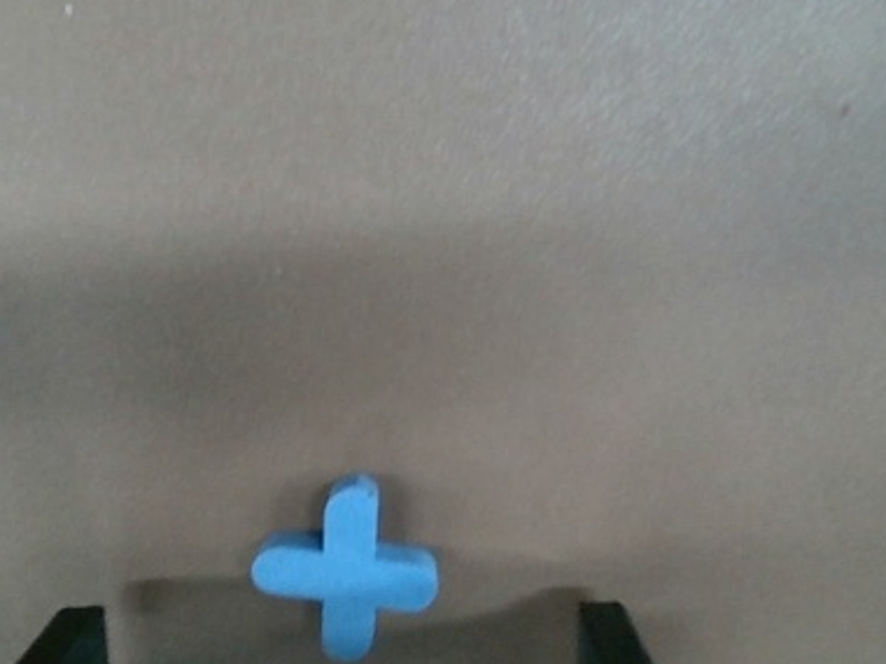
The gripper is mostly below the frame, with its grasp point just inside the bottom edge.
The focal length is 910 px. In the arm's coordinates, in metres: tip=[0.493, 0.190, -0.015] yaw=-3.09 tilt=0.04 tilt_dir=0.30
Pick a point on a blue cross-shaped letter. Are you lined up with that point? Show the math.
Blue cross-shaped letter: pixel (341, 567)
Going straight down, the gripper lands at: (342, 632)
Error right in the picture ≈ 0.002 m
Error up in the picture ≈ 0.019 m
Picture right, in the arm's axes = (cos(yaw), sin(yaw)) = (cos(-3.09), sin(-3.09)) = (-0.999, -0.052)
Picture up, in the arm's axes = (-sin(yaw), cos(yaw)) = (0.052, -0.999)
Move = error right × picture right + error up × picture up = 0.002 × (-0.999, -0.052) + 0.019 × (0.052, -0.999) = (-0.001, -0.019) m
Goal = tip + move = (0.493, 0.190) + (-0.001, -0.019) = (0.492, 0.171) m
Length of the move = √((-0.001)² + (-0.019)²) = 0.019 m
Lined up (within 0.02 m)? 0.019 < 0.02, so yes
